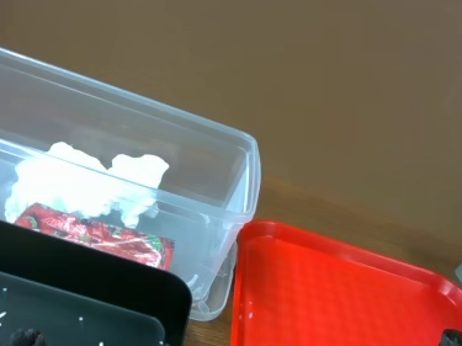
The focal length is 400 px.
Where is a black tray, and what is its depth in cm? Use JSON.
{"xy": [64, 281], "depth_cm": 30.1}
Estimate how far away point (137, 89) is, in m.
0.57
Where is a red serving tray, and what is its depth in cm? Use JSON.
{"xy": [344, 312], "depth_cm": 39.9}
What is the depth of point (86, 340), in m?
0.28
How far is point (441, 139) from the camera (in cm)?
59.8
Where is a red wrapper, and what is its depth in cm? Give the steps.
Position in the image: (89, 237)
Edges: (21, 214), (172, 256)
Span in pixels = √((172 - 21)² + (256 - 214)²) = 157 px
Physical span ≈ 11.8 cm
Distance = focal length × physical span / span in pixels = 400 × 11.8 / 157 = 30.1 cm
